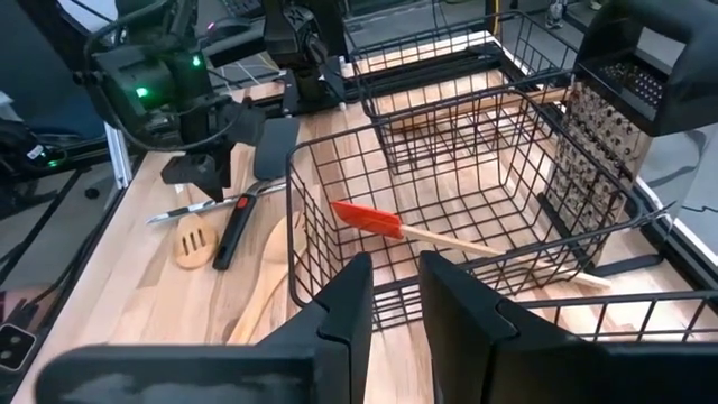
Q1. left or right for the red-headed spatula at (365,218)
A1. left

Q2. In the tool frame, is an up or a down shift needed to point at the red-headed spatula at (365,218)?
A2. down

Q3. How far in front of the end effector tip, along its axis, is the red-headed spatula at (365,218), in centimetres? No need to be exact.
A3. 29

